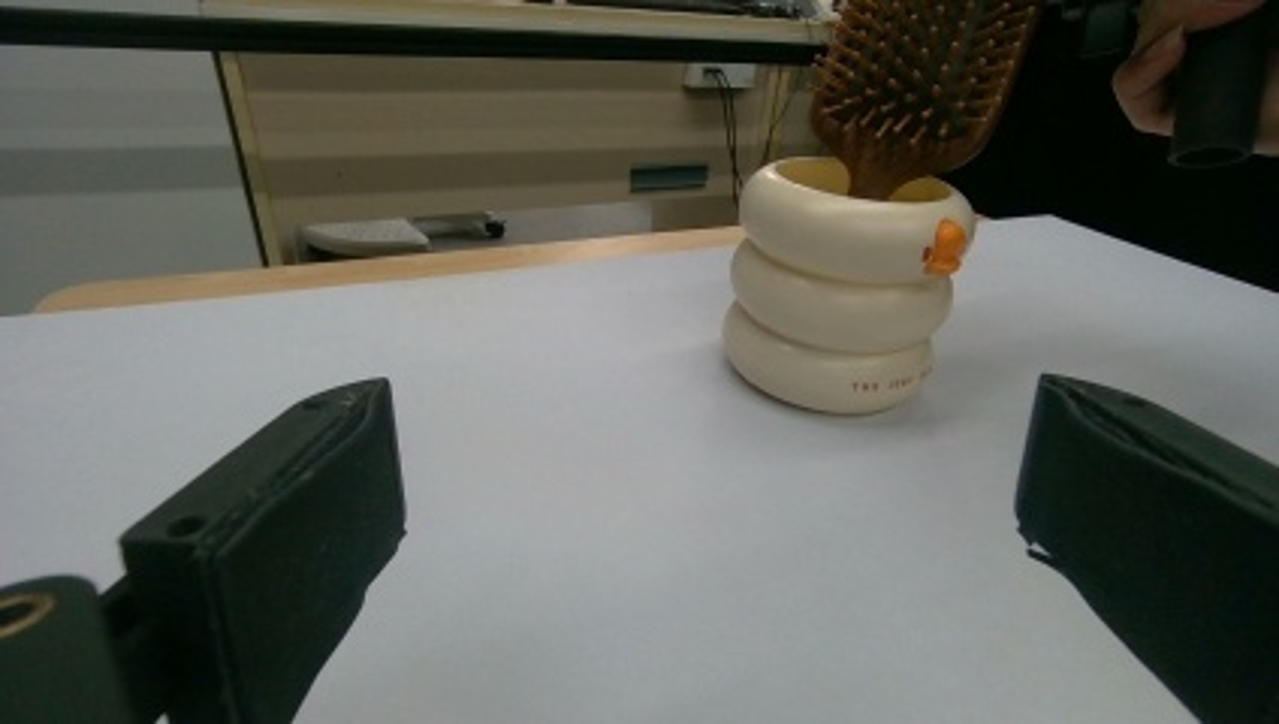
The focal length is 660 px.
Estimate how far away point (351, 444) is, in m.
0.08
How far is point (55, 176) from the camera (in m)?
1.08
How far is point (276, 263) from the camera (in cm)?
130.7
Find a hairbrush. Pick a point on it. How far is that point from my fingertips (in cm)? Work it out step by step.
Where the fingertips would meet: at (696, 405), depth ≈ 11.4 cm
Hairbrush: at (918, 64), depth ≈ 27.9 cm
Ahead = object depth - fingertip depth = 27.9 - 11.4 = 16.5 cm
Right of the fingertips ≈ 11.0 cm
Down from the fingertips ≈ -13.5 cm
Distance = √(ahead² + right² + down²) = √(16.5² + 11.0² + (-13.5)²) = 24.0 cm
